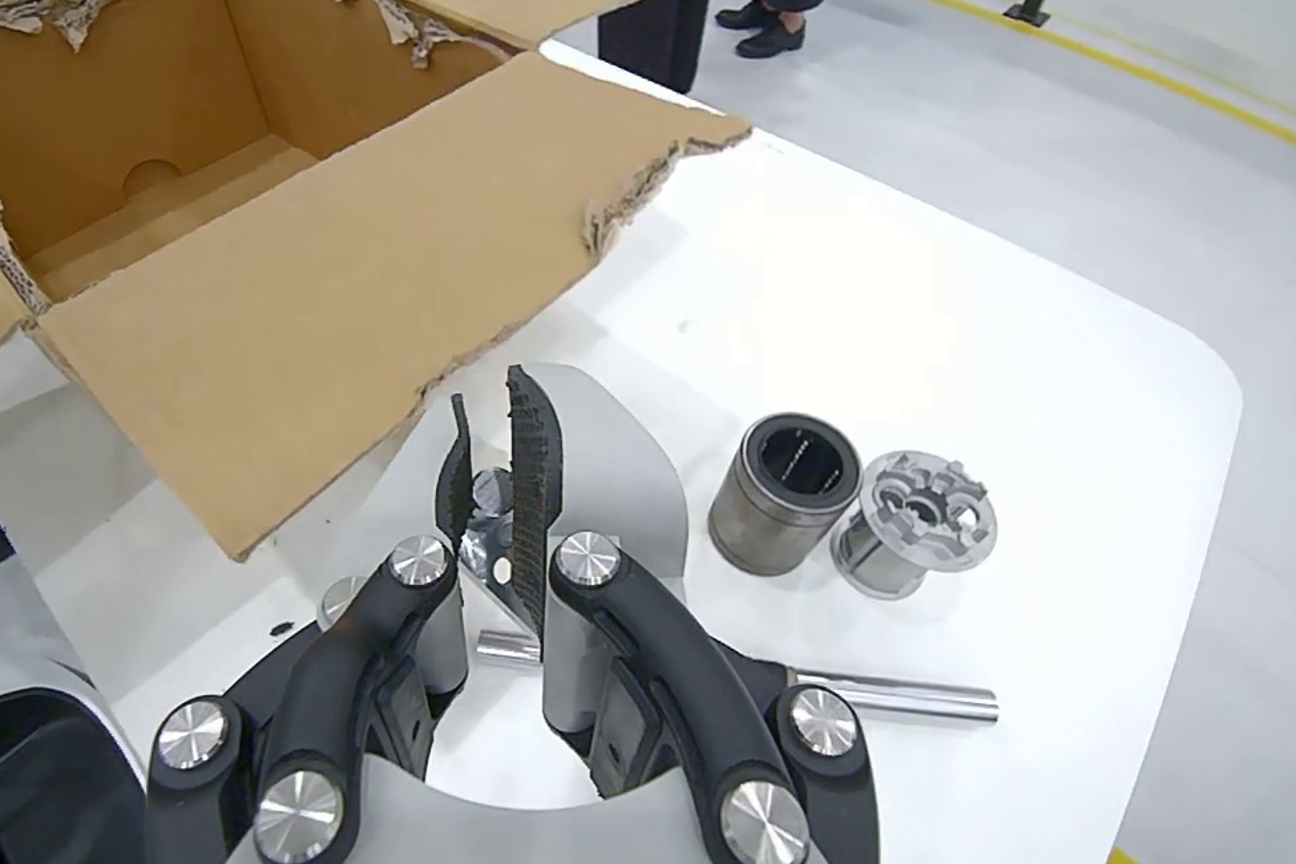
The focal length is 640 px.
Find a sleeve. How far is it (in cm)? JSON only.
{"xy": [782, 492], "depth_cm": 25.6}
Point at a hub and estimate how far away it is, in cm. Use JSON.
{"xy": [911, 520], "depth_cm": 26.0}
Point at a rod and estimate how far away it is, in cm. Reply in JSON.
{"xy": [899, 698], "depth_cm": 26.3}
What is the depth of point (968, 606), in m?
0.298
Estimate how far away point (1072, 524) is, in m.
0.322
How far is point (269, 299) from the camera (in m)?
0.197
